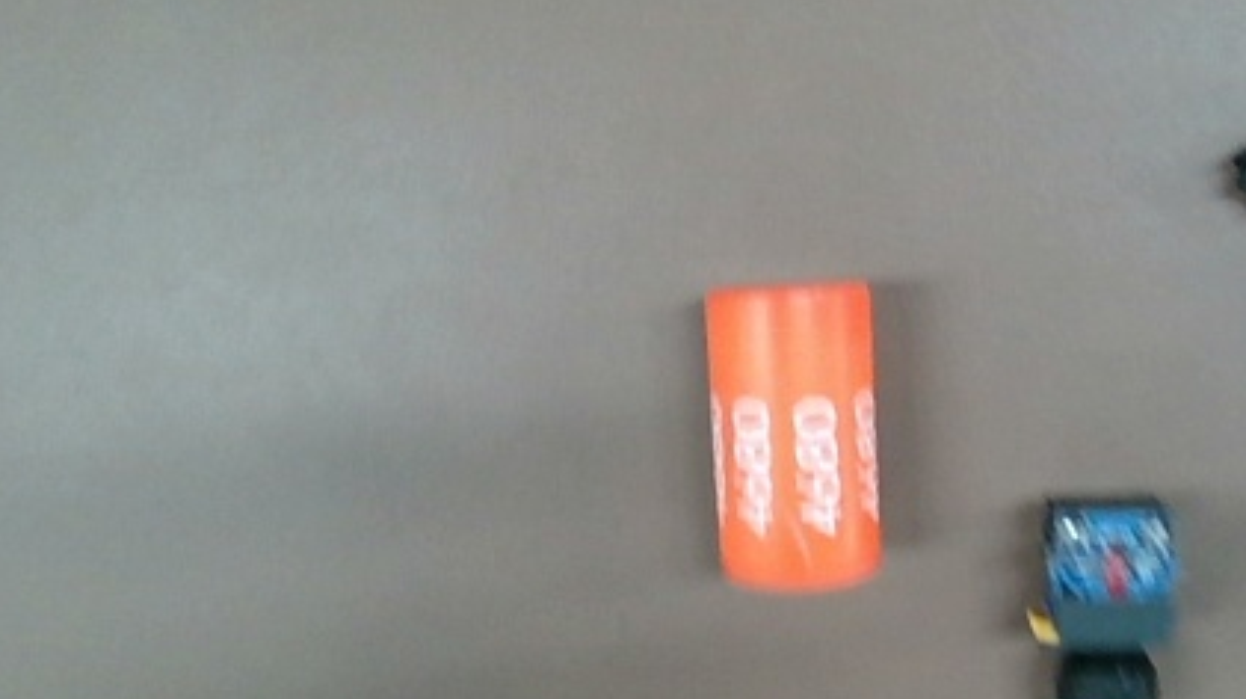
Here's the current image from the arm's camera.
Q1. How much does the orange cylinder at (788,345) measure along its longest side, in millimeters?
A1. 83 mm.

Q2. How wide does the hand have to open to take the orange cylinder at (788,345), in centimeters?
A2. 4.4 cm.

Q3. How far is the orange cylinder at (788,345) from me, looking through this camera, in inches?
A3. 12.0 in.

